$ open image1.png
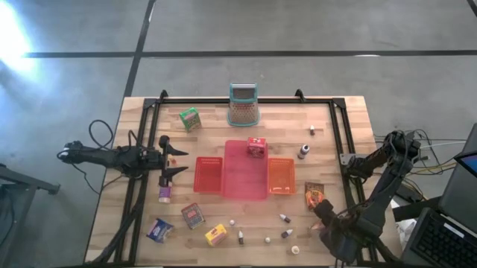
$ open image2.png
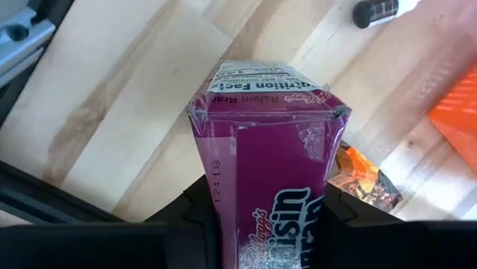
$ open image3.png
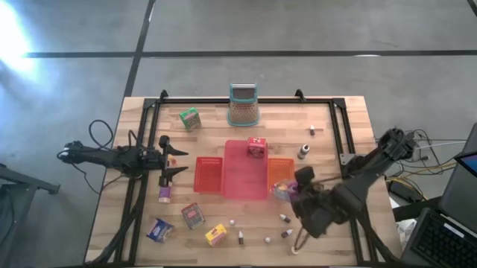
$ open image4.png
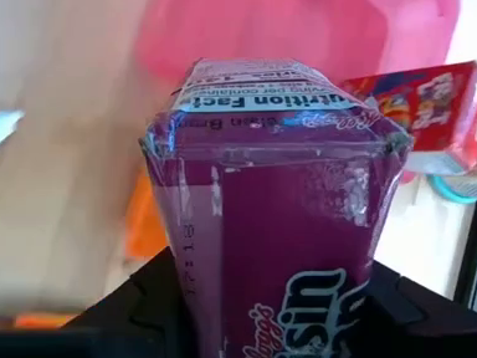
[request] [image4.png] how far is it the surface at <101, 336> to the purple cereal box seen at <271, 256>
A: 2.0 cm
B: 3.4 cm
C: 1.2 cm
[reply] B
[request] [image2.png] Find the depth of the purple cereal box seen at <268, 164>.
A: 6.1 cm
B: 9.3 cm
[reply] A
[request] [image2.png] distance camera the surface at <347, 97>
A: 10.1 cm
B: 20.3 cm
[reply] B
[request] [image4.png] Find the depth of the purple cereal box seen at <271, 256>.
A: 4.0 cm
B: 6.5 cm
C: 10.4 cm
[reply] B
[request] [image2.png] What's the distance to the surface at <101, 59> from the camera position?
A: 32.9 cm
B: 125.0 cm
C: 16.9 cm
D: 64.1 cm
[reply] C
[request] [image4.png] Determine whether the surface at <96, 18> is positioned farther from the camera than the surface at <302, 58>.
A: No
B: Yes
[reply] A
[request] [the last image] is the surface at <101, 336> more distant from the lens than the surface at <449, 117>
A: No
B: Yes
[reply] A
